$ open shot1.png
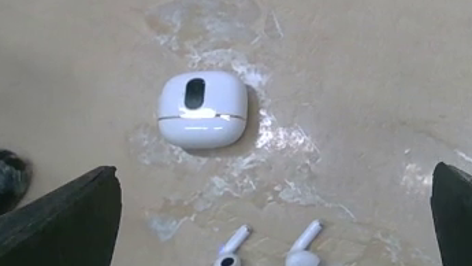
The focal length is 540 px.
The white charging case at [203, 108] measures 2.1 in across.
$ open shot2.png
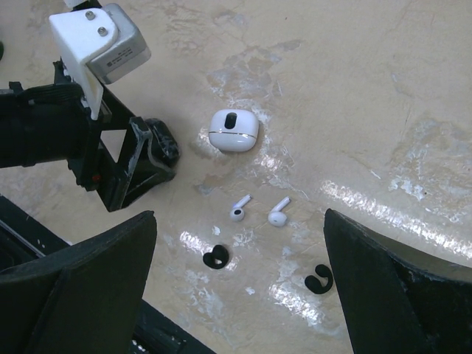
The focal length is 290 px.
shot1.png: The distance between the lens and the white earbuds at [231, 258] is 11.4 in.
